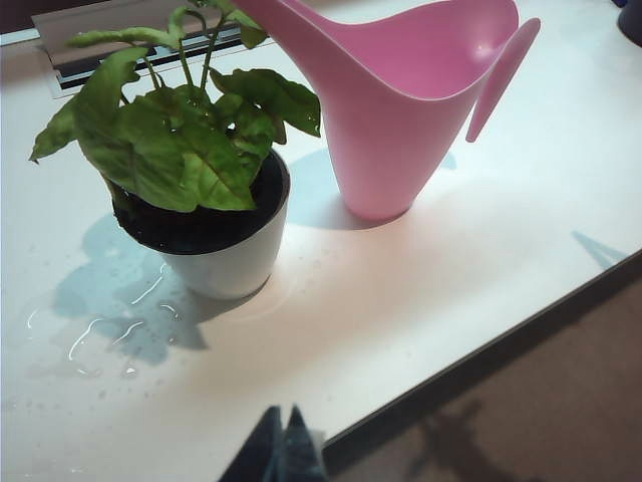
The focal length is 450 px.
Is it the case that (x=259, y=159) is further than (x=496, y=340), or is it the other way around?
(x=496, y=340)

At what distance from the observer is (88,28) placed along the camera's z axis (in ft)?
2.232

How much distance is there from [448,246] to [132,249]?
347 mm

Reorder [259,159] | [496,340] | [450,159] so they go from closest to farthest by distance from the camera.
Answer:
[259,159]
[496,340]
[450,159]

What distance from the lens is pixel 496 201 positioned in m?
0.560

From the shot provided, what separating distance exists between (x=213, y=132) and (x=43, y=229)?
1.096ft

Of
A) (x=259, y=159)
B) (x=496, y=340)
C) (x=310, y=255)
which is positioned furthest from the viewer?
(x=310, y=255)

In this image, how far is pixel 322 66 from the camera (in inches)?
12.88

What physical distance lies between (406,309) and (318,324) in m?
0.092

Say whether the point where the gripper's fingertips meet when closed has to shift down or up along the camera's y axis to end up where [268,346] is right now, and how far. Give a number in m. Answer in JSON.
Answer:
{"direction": "down", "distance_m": 0.062}

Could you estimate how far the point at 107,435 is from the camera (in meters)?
0.381

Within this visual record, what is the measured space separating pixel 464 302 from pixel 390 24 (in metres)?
0.280

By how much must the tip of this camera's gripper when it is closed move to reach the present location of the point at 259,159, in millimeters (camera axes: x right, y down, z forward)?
(-36, -91, 198)

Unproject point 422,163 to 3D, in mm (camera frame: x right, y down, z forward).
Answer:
(88, -75, 432)

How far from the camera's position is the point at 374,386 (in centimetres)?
41.8

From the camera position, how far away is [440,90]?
1.427ft

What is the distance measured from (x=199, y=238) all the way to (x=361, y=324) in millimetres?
190

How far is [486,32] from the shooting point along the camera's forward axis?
41.8 cm

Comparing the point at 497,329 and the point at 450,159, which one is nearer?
the point at 497,329

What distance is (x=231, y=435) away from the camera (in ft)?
1.270

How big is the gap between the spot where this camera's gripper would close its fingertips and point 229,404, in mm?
333

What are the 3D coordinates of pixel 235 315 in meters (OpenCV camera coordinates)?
(-0.093, 0.073, 0.451)

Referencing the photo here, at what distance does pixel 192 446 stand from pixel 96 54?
596 millimetres

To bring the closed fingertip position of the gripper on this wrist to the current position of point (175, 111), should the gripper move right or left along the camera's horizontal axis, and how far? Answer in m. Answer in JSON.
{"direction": "left", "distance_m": 0.080}

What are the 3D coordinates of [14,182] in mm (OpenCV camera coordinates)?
(-368, -70, 534)

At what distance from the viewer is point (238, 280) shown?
0.411 meters

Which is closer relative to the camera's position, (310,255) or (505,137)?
(310,255)
